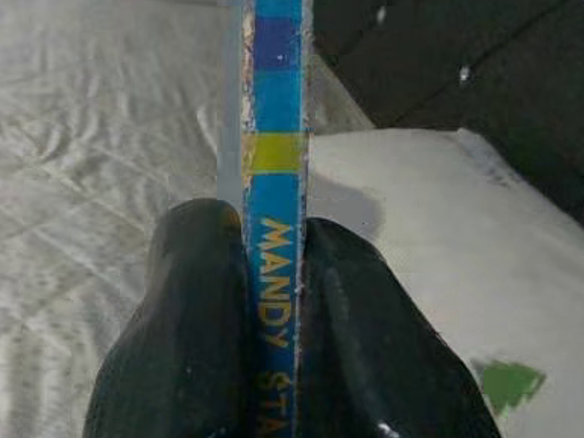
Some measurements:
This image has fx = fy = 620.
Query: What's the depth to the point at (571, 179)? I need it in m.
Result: Depth: 0.754 m.
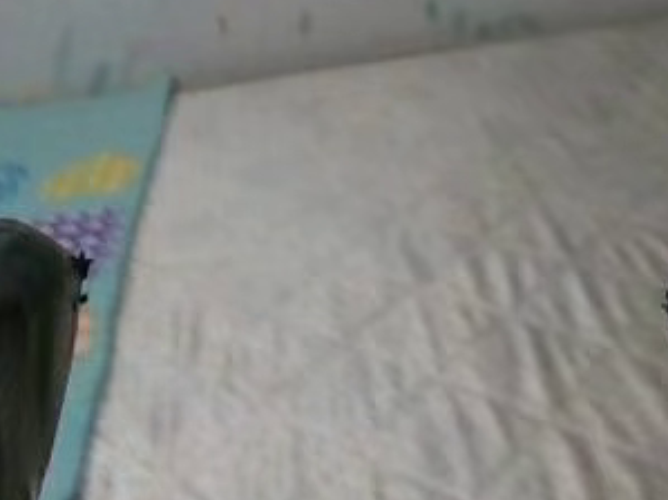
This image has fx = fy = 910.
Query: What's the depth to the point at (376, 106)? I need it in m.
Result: Depth: 1.179 m.
